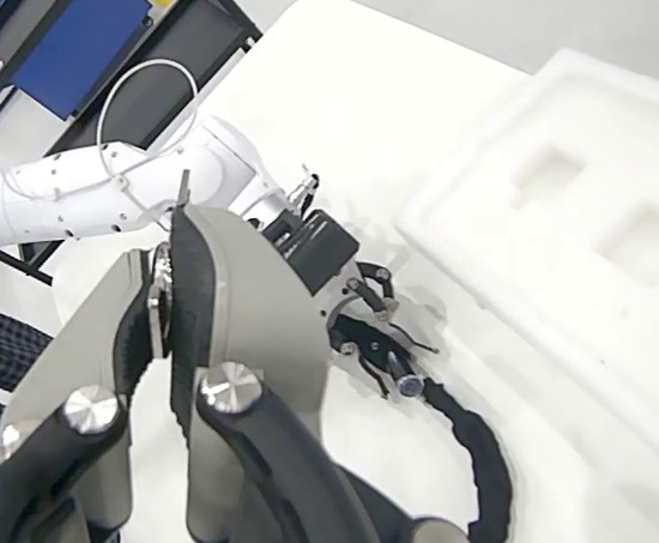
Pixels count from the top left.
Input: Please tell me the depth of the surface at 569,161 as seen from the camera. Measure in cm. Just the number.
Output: 48.6
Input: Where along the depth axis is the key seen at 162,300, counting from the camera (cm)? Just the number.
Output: 11.6
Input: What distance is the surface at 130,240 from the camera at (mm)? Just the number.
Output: 784
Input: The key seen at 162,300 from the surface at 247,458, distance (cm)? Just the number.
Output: 4.4
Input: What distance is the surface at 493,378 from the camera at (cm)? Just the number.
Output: 48.3
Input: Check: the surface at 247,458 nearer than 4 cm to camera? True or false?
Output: false
